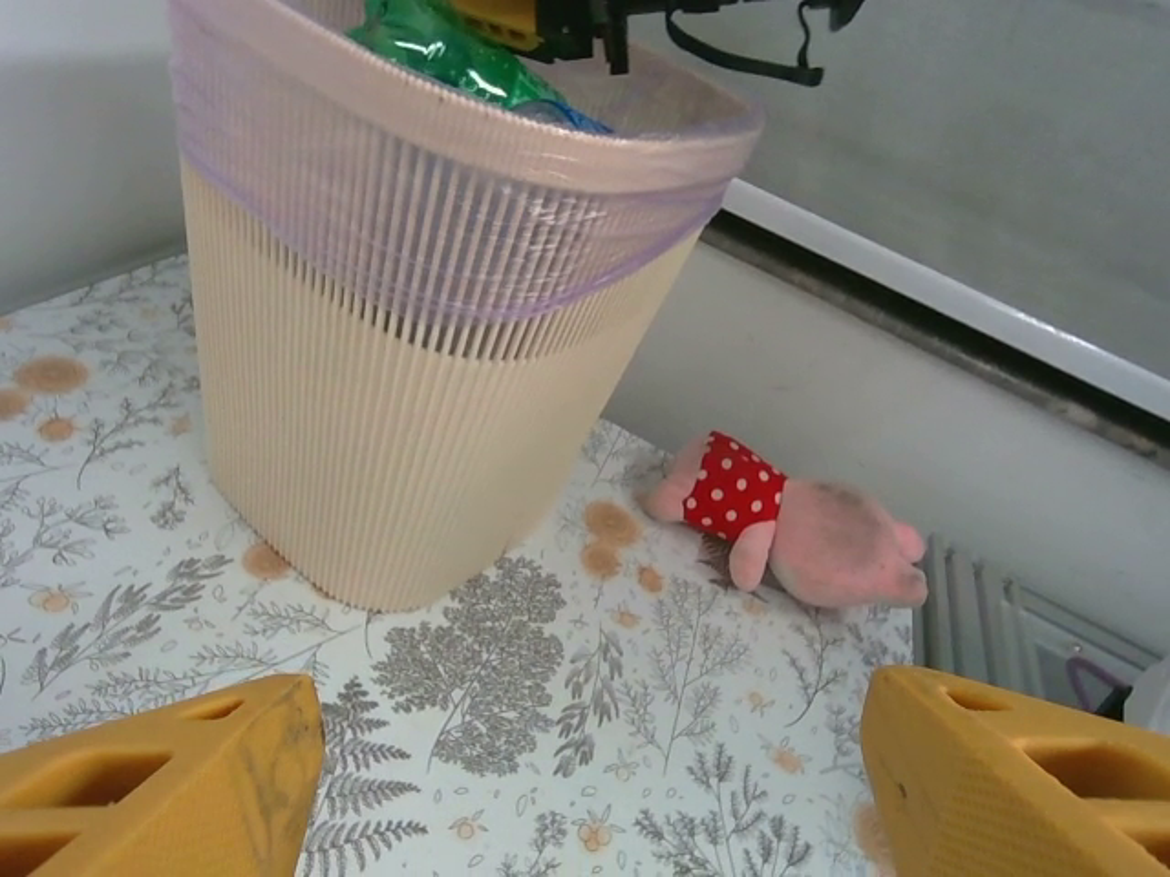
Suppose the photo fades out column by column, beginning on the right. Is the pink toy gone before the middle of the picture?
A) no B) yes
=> B
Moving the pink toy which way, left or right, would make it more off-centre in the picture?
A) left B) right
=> B
